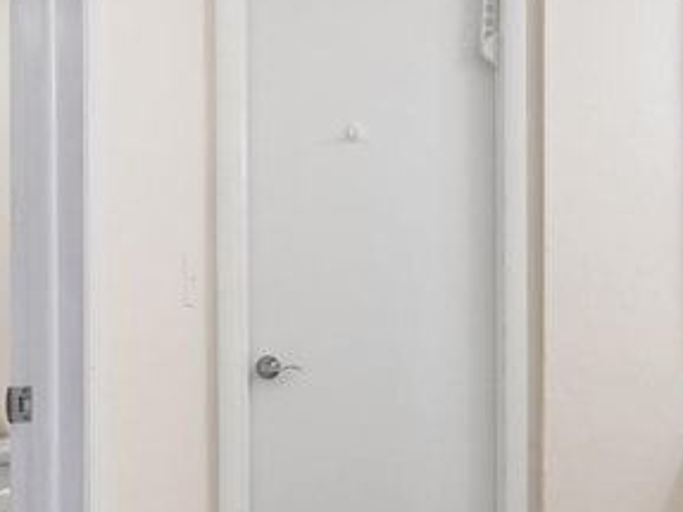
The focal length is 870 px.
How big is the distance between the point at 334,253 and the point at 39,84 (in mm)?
1150

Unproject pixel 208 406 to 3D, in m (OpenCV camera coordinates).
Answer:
(-0.34, 0.39, 2.23)

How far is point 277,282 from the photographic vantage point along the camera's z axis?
7.91 ft

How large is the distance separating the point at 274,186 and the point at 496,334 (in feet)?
2.39

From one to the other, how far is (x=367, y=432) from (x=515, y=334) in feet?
1.60

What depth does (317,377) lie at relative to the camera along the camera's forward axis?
2.39m

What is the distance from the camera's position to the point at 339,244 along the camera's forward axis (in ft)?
7.91

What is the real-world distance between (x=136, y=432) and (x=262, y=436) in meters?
0.83

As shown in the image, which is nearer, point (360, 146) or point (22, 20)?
point (22, 20)

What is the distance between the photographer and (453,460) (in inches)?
92.4

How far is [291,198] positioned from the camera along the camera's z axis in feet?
7.96

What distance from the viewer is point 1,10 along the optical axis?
232cm

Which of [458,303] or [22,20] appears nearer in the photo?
[22,20]

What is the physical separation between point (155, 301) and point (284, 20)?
1048 millimetres

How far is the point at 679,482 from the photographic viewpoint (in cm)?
215

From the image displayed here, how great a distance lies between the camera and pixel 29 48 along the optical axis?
139 centimetres

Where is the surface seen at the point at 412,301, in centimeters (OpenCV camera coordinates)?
(20, 13, 239)

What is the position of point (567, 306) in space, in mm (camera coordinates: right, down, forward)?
(578, 129, 2211)

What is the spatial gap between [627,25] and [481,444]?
115 centimetres

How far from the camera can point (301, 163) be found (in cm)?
243

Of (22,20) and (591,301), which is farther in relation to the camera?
(591,301)
